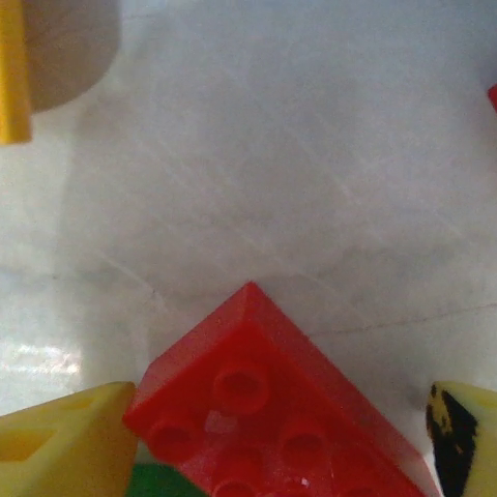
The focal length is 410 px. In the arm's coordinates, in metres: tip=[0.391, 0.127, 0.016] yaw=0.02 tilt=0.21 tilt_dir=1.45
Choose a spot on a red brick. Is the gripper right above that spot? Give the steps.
Red brick: at (262, 398)
Where the gripper would land: (283, 403)
Gap right in the image: about -0.005 m
Gap up in the image: about 0.016 m
Image right, in the arm's axes = (cos(yaw), sin(yaw)) = (cos(0.02), sin(0.02)) = (1.000, 0.020)
Image up, in the arm's axes = (-sin(yaw), cos(yaw)) = (-0.020, 1.000)
Move = gap right * image right + gap up * image up = -0.005 * (1.000, 0.020) + 0.016 * (-0.020, 1.000) = (-0.005, 0.016) m
Target = tip + move = (0.391, 0.127) + (-0.005, 0.016) = (0.386, 0.143) m
Distance to move = sqrt((-0.005)^2 + 0.016^2) = 0.017 m
Lined up (within 0.02 m)? 0.017 < 0.02, so yes
